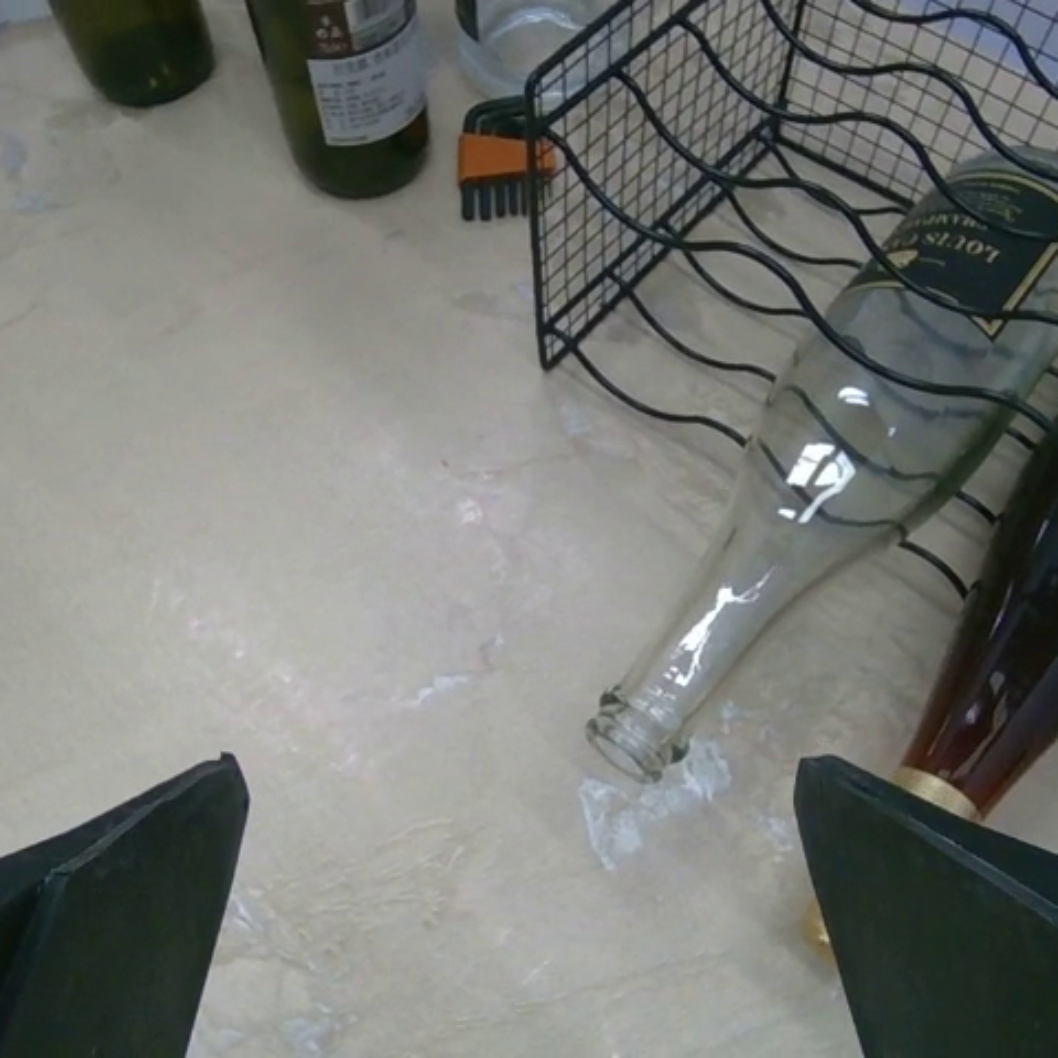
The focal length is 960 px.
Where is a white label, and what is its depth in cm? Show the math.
Location: (371, 87)
Endpoints: (319, 114), (424, 58)
Size in pixels = √((424 - 319)² + (114 - 58)²) = 119 px
Actual size ≈ 5.6 cm
Depth = focal length × actual size / size in pixels = 960 × 5.6 / 119 = 45.2 cm
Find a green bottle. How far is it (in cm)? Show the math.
Location: (137, 82)
Endpoints: (76, 54), (212, 54)
Size in pixels = 212 - 76 = 136 px
Actual size ≈ 6.9 cm
Depth = focal length × actual size / size in pixels = 960 × 6.9 / 136 = 48.7 cm
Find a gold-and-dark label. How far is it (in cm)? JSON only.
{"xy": [962, 258], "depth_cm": 34.9}
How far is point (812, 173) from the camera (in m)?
0.491
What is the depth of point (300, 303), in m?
0.459
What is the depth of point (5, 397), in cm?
43.6
